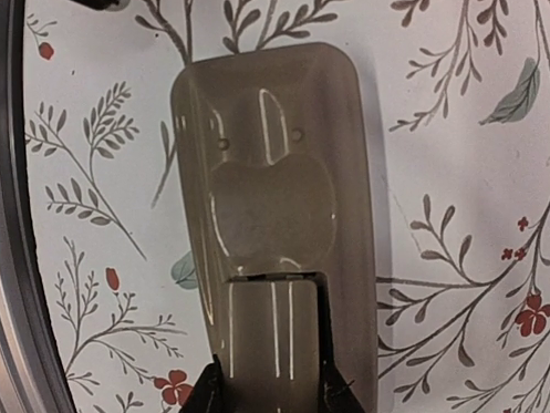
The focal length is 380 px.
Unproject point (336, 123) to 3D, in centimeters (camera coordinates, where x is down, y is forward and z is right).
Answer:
(-1.9, 8.6, 1.5)

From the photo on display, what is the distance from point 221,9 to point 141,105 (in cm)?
3.9

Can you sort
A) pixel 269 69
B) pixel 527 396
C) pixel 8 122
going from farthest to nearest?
pixel 8 122, pixel 527 396, pixel 269 69

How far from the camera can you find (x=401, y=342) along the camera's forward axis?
0.113m

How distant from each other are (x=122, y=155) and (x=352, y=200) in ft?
0.244

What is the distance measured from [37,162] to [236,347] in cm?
10.1

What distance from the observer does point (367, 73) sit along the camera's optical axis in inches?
3.88

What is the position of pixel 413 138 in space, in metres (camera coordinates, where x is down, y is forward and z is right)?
(-0.019, 0.100, 0.039)

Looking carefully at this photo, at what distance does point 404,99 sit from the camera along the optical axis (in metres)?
0.098

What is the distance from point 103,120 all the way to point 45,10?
53 millimetres

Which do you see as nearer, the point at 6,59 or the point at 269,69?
the point at 269,69

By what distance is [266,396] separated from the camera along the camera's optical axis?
8.2 centimetres

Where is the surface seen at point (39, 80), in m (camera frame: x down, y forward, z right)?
(-0.046, 0.115, -0.087)

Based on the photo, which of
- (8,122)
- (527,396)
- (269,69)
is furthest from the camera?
(8,122)

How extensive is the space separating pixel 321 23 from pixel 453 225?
2.74 inches

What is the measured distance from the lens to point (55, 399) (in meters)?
0.155

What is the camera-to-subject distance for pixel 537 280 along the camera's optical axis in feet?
0.332

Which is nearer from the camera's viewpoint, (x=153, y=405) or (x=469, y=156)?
(x=469, y=156)

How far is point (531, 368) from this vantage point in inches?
4.21

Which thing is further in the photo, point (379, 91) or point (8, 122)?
point (8, 122)

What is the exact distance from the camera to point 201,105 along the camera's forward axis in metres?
0.087

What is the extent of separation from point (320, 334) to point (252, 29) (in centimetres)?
8.5

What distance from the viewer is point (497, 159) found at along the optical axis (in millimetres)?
97
